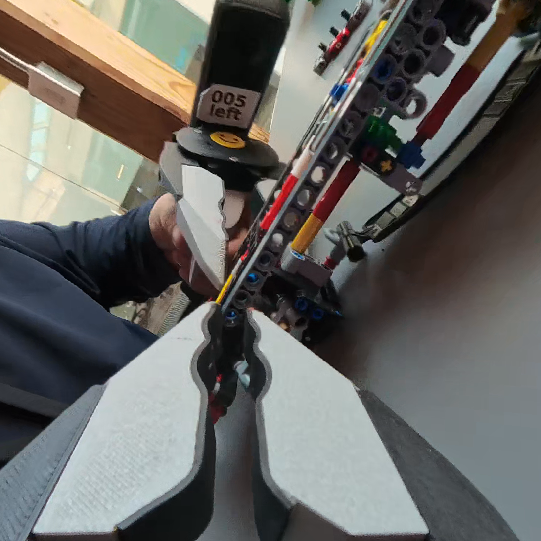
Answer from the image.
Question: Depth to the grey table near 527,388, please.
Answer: 10.8 cm.

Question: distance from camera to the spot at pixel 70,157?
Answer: 394.8 cm.

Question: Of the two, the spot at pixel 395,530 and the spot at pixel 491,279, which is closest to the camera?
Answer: The spot at pixel 395,530.

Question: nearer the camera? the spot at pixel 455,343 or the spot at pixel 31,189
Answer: The spot at pixel 455,343.

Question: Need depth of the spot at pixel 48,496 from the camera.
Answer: 5.9 cm.

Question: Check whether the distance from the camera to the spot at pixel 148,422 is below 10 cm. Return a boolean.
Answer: True

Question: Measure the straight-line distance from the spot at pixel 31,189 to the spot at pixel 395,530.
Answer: 424.9 cm.

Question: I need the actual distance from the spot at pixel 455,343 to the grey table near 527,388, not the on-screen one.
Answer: 2.9 cm.

